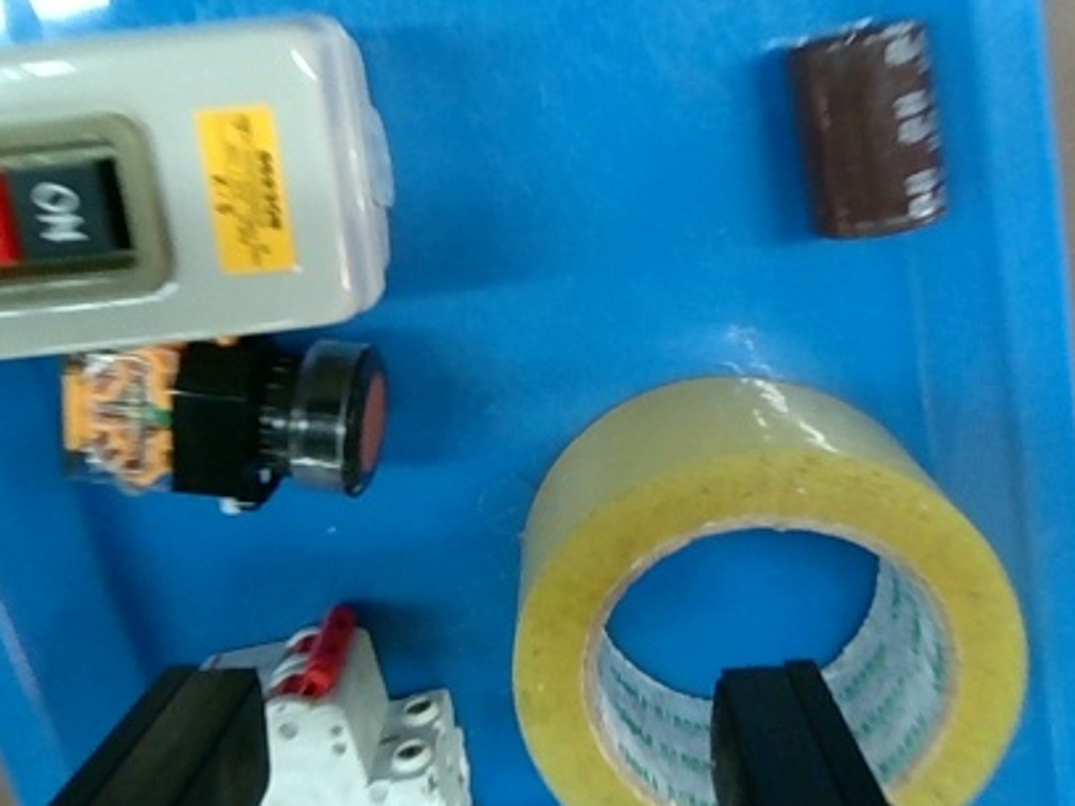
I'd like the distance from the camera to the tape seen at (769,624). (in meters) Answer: about 0.27 m
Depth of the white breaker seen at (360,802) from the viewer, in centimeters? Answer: about 24 cm
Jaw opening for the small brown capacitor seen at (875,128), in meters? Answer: about 0.03 m
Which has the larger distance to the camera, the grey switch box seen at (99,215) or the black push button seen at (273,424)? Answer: the black push button
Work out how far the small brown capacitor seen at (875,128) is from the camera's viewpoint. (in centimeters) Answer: about 21 cm
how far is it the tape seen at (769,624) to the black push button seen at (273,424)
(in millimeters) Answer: about 142 mm
